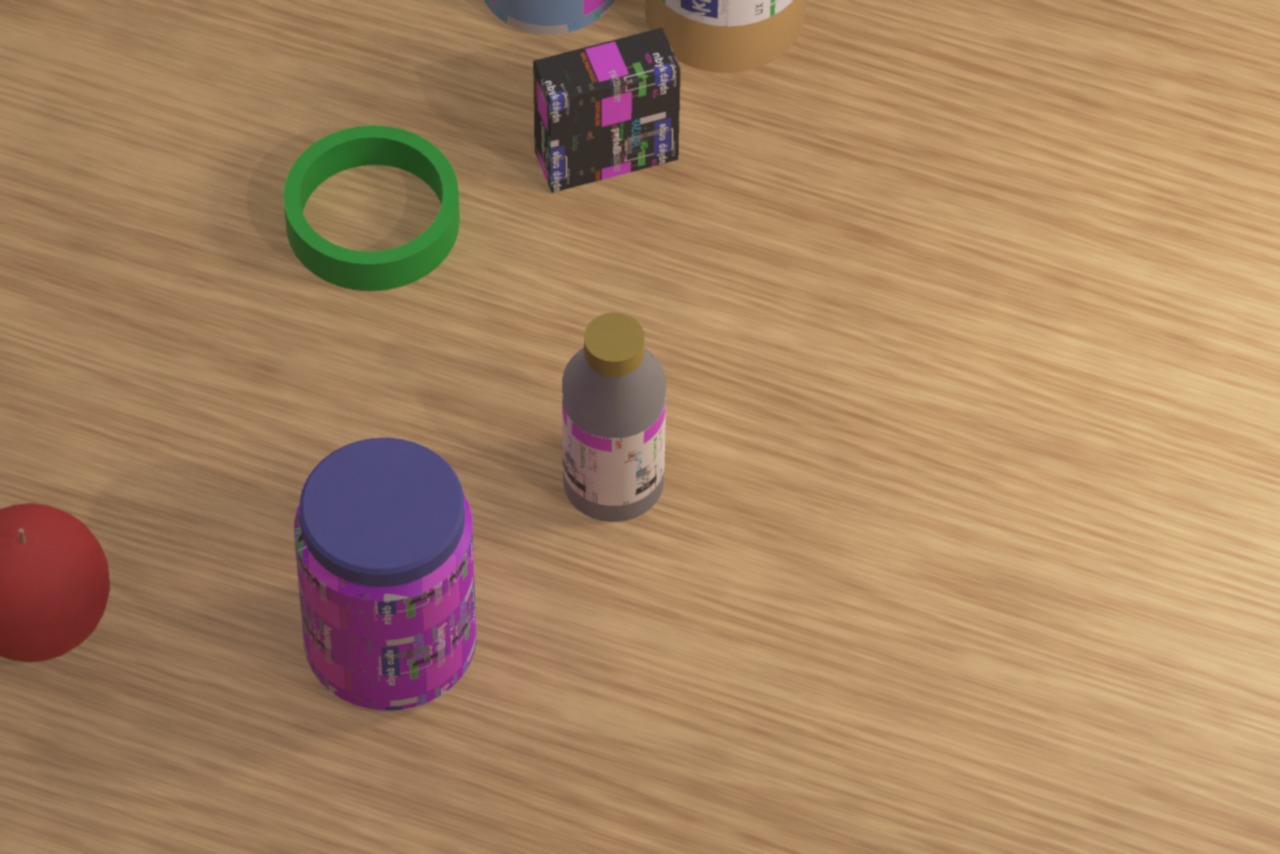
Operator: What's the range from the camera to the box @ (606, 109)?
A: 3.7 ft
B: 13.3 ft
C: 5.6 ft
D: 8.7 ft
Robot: D
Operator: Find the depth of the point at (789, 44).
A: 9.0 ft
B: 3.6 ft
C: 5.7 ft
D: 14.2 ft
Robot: A
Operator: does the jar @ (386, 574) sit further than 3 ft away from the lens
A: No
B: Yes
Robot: B
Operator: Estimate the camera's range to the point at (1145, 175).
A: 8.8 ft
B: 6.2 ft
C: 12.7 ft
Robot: A
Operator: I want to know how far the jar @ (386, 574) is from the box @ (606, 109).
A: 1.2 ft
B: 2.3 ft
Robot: A
